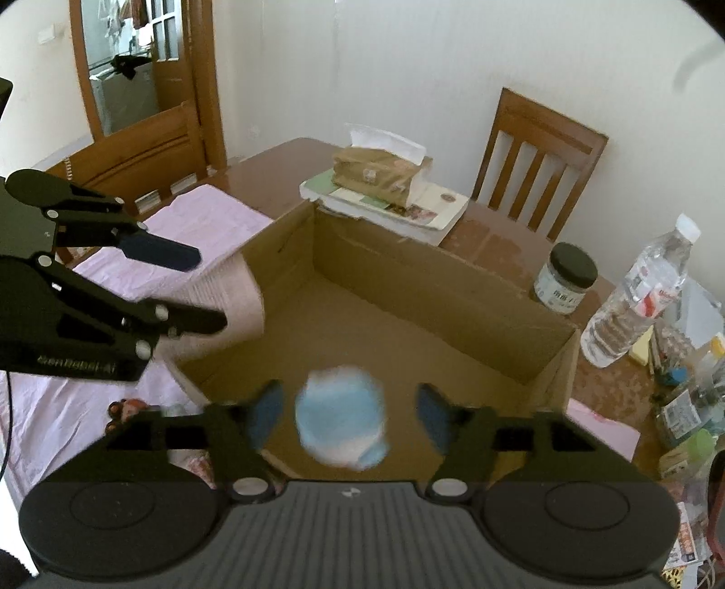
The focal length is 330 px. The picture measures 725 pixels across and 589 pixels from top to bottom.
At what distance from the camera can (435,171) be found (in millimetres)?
1258

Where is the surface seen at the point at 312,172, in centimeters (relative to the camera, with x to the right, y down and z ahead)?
(-7.0, -25.2, 58.7)

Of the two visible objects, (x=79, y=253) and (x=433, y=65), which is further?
(x=433, y=65)

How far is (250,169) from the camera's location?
59.2 cm

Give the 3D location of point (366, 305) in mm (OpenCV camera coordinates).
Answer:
(17, -5, 384)

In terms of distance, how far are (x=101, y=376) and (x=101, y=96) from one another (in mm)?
2904

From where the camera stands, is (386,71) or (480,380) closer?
(480,380)

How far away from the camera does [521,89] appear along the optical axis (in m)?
0.834

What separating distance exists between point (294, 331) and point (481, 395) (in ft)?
0.677

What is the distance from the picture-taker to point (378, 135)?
1.524ft

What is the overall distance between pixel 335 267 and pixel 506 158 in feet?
3.113

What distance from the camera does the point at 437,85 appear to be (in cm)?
101.6

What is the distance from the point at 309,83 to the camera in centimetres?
135.2

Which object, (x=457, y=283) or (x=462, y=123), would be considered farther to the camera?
(x=462, y=123)

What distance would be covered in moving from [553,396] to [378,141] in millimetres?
425

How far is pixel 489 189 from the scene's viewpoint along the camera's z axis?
1.121m

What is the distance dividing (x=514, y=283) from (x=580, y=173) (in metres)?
0.759

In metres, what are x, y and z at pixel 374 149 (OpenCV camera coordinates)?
(0.036, -0.247, 0.481)

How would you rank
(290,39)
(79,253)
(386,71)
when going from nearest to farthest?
(79,253), (386,71), (290,39)

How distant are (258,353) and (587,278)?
39.5 centimetres

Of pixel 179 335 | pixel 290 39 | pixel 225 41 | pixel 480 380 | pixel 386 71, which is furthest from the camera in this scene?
pixel 225 41

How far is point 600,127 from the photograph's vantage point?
73.3cm

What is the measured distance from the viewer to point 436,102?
3.499 ft
